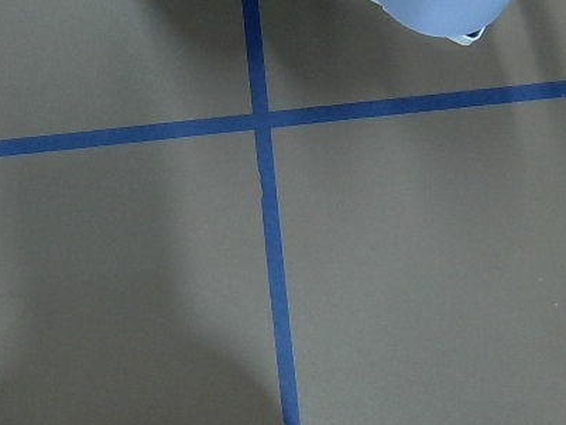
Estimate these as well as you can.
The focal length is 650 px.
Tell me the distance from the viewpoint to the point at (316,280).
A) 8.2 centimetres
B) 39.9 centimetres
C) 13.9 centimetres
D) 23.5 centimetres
B
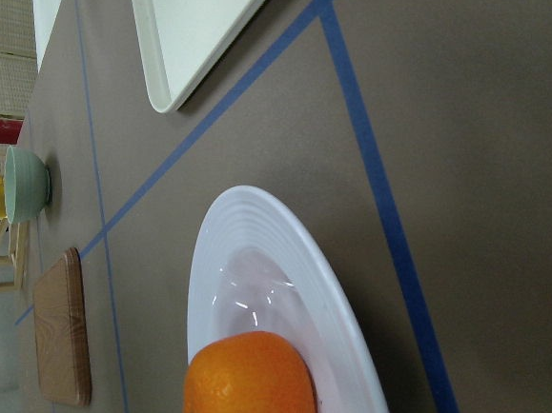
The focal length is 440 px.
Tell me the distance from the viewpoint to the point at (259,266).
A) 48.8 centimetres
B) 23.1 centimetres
B
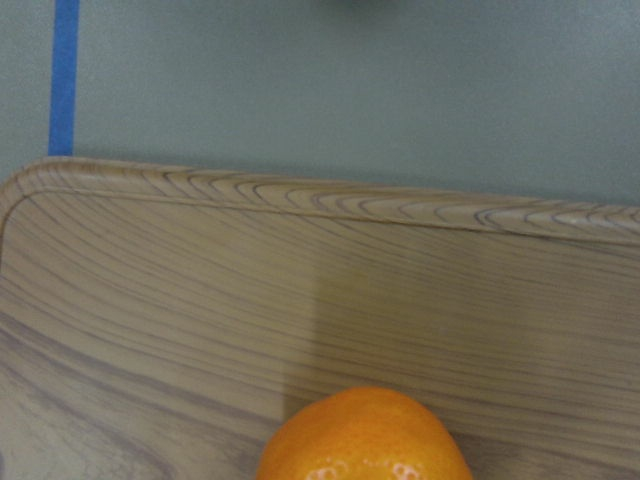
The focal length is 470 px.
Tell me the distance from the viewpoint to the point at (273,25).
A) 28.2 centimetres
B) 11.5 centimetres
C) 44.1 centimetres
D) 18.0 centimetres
D
